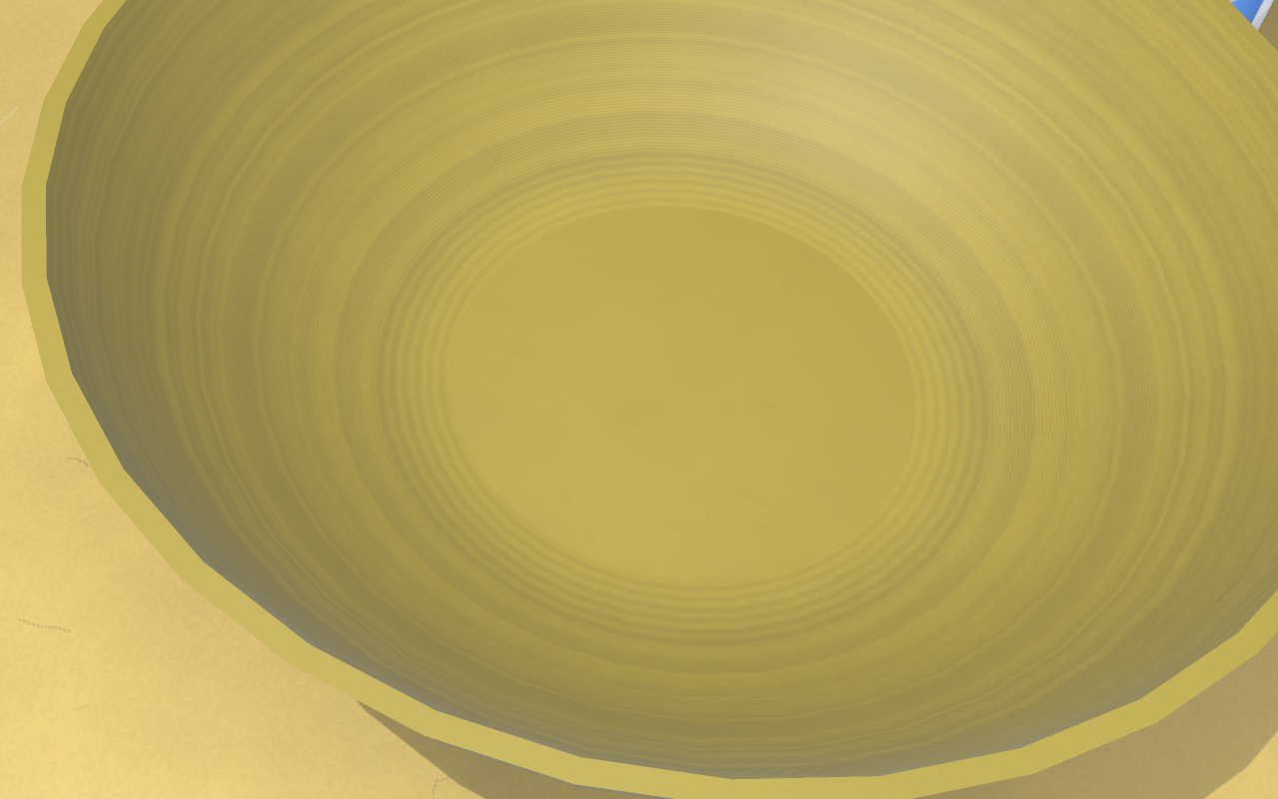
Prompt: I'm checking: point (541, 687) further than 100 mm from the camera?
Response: yes

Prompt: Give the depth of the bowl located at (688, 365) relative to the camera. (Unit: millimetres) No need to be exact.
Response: 251 mm

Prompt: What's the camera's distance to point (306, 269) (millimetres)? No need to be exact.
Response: 242 mm

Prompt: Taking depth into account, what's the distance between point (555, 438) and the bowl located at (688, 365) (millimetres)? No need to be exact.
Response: 27 mm

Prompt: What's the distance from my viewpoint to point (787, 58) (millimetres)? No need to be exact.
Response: 277 mm

